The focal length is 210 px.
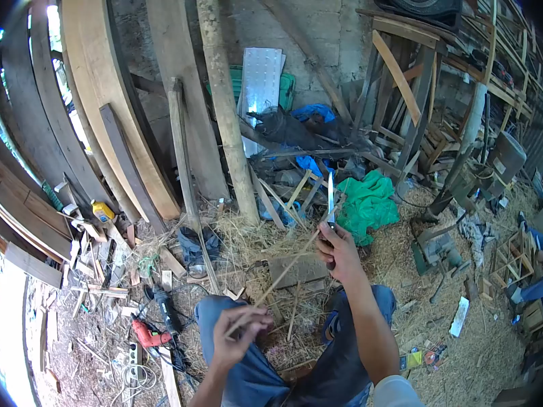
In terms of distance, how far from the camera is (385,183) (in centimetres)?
85.1

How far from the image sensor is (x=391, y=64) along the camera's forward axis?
0.680m

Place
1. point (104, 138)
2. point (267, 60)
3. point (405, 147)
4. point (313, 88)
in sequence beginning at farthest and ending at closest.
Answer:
point (313, 88) → point (267, 60) → point (405, 147) → point (104, 138)

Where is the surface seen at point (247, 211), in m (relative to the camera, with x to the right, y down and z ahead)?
(-0.108, 0.038, 0.957)

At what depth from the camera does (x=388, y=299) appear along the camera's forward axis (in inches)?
15.45

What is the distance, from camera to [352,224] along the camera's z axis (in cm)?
90.7

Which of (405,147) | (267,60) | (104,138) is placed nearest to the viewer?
(104,138)

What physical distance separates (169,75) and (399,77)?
3.343 ft

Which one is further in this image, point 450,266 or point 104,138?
point 104,138

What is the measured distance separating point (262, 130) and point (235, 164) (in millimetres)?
317

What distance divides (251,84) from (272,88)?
12.4 cm

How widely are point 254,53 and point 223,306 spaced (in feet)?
4.076

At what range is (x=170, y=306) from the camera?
2.639ft

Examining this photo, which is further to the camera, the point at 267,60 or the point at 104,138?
the point at 267,60

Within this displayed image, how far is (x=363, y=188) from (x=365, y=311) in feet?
2.183

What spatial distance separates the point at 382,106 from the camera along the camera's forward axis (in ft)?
3.796

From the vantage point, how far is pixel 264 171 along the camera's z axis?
1207 millimetres

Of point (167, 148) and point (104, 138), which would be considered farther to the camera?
point (167, 148)

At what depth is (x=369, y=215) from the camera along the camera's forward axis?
88.0cm

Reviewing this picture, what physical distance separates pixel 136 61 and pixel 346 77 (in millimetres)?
1350

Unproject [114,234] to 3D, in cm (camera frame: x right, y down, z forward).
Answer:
(-98.1, 18.7, 102.5)

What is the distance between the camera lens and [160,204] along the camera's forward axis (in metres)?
1.012

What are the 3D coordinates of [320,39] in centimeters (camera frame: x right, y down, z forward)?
(29.8, -99.9, 95.2)
